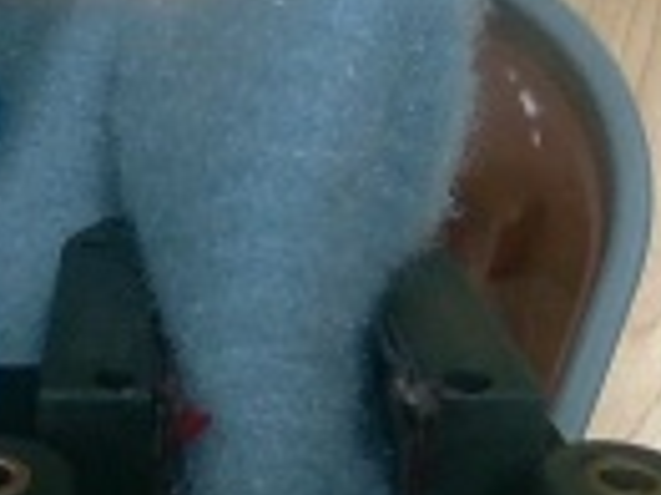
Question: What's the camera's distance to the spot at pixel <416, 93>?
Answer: 9.1 cm

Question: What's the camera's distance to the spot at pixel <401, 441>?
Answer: 8.0 cm

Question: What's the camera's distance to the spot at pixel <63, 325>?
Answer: 8.1 cm

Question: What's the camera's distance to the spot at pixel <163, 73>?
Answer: 9.3 cm

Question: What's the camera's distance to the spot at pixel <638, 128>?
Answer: 14.5 cm

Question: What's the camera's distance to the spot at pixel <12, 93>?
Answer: 9.3 cm

